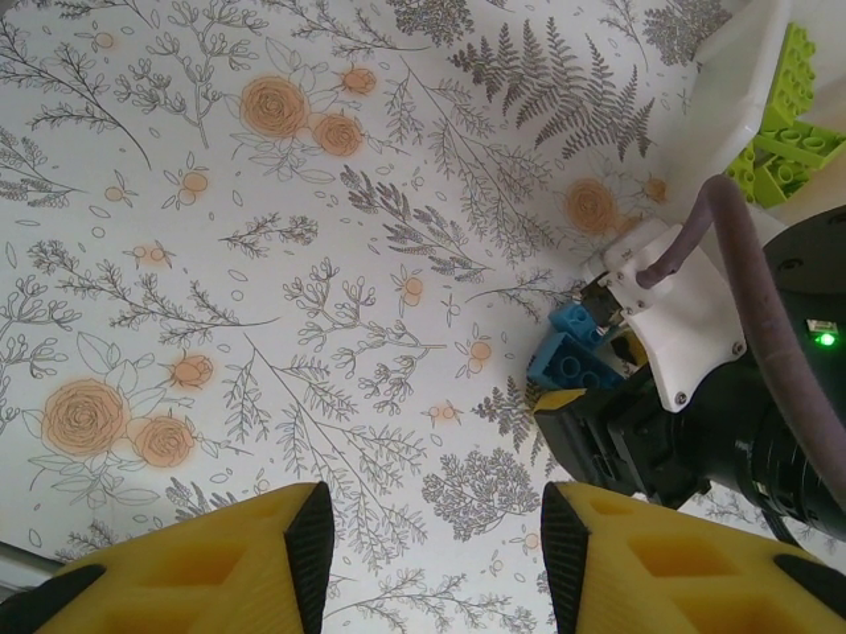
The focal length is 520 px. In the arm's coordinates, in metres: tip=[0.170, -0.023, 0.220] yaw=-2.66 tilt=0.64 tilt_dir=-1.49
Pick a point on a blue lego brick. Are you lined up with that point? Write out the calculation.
Blue lego brick: at (571, 320)
Going straight down, the gripper lands at: (332, 425)
Error right in the image ≈ 0.146 m
Error up in the image ≈ 0.061 m
Image right, in the arm's axes = (cos(yaw), sin(yaw)) = (cos(-2.66), sin(-2.66)) = (-0.886, -0.463)
Image up, in the arm's axes = (-sin(yaw), cos(yaw)) = (0.463, -0.886)
Move = error right · image right + error up · image up = 0.146 · (-0.886, -0.463) + 0.061 · (0.463, -0.886) = (-0.101, -0.122) m
Goal = tip + move = (0.170, -0.023) + (-0.101, -0.122) = (0.069, -0.145) m
Length of the move = √((-0.101)² + (-0.122)²) = 0.158 m
Lined up (within 0.02 m)? 0.158 ≥ 0.02, so no
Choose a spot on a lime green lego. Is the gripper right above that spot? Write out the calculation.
Lime green lego: at (791, 93)
Going straight down, the gripper lands at: (332, 425)
Error right in the image ≈ 0.315 m
Error up in the image ≈ 0.222 m
Image right, in the arm's axes = (cos(yaw), sin(yaw)) = (cos(-2.66), sin(-2.66)) = (-0.886, -0.463)
Image up, in the arm's axes = (-sin(yaw), cos(yaw)) = (0.463, -0.886)
Move = error right · image right + error up · image up = 0.315 · (-0.886, -0.463) + 0.222 · (0.463, -0.886) = (-0.176, -0.343) m
Goal = tip + move = (0.170, -0.023) + (-0.176, -0.343) = (-0.006, -0.366) m
Length of the move = √((-0.176)² + (-0.343)²) = 0.386 m
Lined up (within 0.02 m)? 0.386 ≥ 0.02, so no
